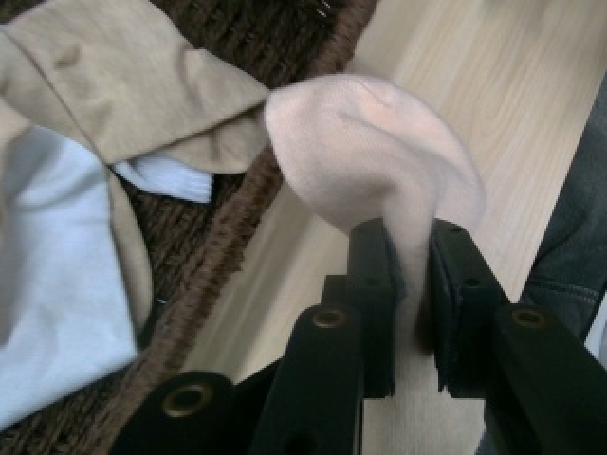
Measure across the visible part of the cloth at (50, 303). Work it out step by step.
Real size ≈ 12.1 cm
Edge pixels: (50, 131), (50, 402)
Size in pixels = 402 - 131 = 271 px
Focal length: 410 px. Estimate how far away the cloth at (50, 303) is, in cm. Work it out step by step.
Distance = focal length * real size / size in pixels = 410 * 12.1 / 271 = 18.3 cm
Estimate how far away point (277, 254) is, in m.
0.237
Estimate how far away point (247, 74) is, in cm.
21.6
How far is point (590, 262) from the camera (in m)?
0.376
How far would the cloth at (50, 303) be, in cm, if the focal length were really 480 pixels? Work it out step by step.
Distance = focal length * real size / size in pixels = 480 * 12.1 / 271 = 21.4 cm
